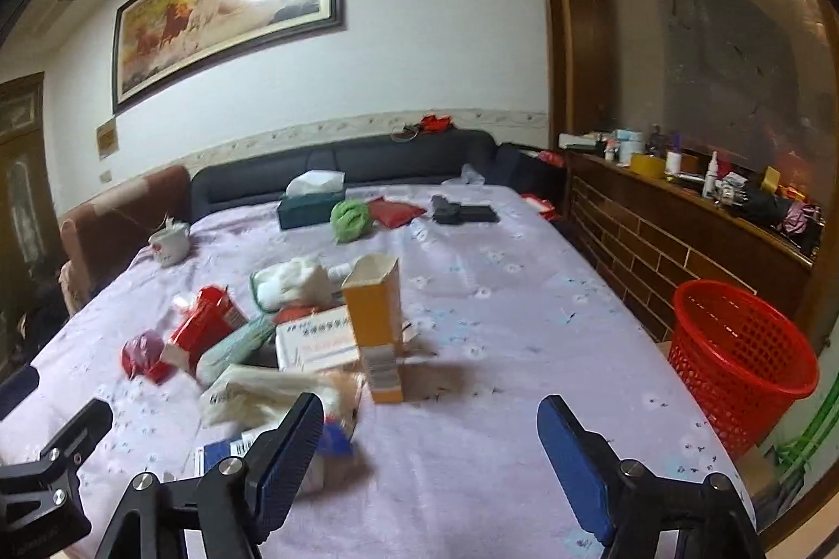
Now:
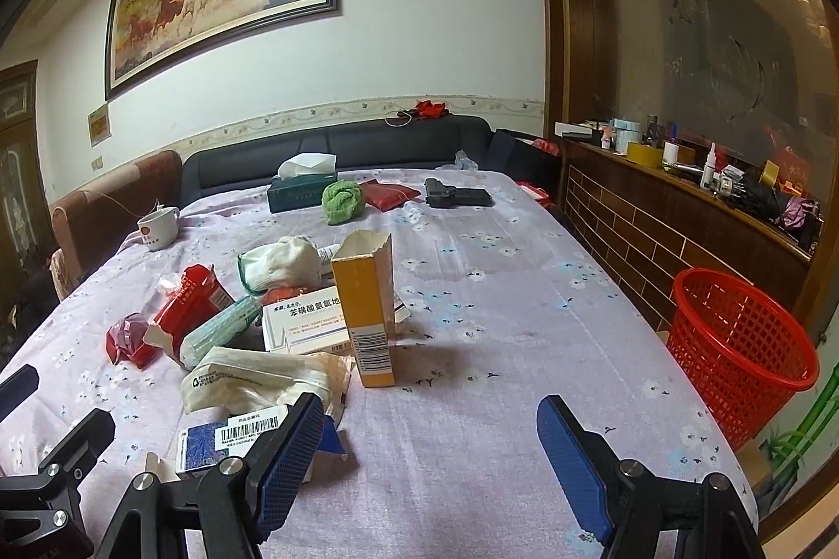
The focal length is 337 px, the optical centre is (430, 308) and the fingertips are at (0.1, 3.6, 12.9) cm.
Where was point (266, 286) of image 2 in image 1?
[279, 305]
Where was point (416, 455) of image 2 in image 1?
[423, 466]
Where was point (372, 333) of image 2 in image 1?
[382, 352]
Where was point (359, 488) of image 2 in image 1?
[370, 497]
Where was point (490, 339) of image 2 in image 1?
[496, 355]
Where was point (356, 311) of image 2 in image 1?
[366, 331]
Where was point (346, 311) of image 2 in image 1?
[357, 331]
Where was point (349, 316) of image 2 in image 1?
[359, 335]
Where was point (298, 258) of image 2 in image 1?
[309, 279]
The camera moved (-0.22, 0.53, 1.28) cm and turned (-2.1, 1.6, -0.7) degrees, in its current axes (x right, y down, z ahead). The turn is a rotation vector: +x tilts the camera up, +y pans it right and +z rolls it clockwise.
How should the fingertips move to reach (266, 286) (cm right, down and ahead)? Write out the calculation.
In image 1: (279, 305)
Lens distortion: small
With the camera's turn undone = (279, 305) rotated by (2.1, -1.6, 0.7) degrees = (268, 291)
Disparity in y = 291 - 286 = 5 px, too small to triangulate
Depth by eye: about 31.0 cm
Right of the camera: about -16.4 cm
Down from the camera: about -2.2 cm
Offset = (right, down, depth) - fingertips = (-16.4, -2.2, 31.0) - (0.1, 3.6, 12.9) = (-16.5, -5.8, 18.1) cm
Is that point where the fingertips would close? no
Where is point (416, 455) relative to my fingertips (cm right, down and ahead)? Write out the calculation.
In image 1: (423, 466)
Lens distortion: small
With the camera's turn undone = (423, 466) rotated by (2.1, -1.6, 0.7) degrees = (412, 451)
Disparity in x = 412 - 416 = -4 px, too small to triangulate
Depth by eye: about 19.0 cm
Right of the camera: about -0.8 cm
Down from the camera: about 8.9 cm
Offset = (right, down, depth) - fingertips = (-0.8, 8.9, 19.0) - (0.1, 3.6, 12.9) = (-0.9, 5.3, 6.1) cm
Is that point where the fingertips would close? no
